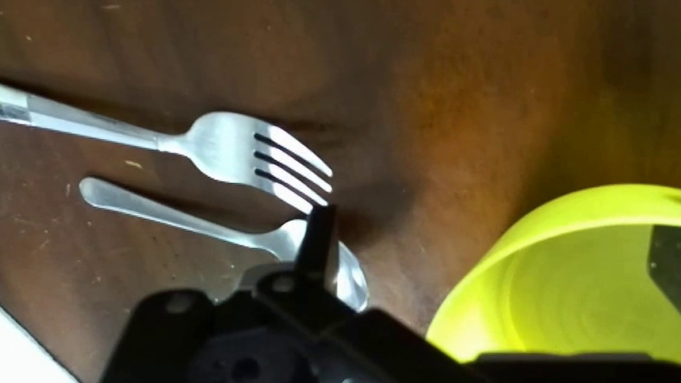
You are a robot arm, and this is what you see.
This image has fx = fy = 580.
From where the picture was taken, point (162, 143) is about 23.1 centimetres away.
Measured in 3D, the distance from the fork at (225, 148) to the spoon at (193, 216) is 3.8 centimetres.
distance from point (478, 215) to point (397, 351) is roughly 11.7 centimetres
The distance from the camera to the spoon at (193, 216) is 24.4 centimetres.
